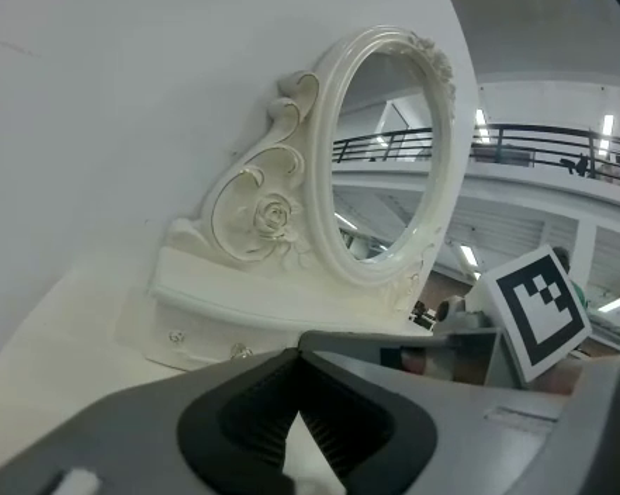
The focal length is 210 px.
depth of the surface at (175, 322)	16.8 cm
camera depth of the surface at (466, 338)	9.8 cm
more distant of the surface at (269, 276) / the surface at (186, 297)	the surface at (269, 276)
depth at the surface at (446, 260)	472.0 cm
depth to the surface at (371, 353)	11.9 cm
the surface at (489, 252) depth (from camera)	361.8 cm
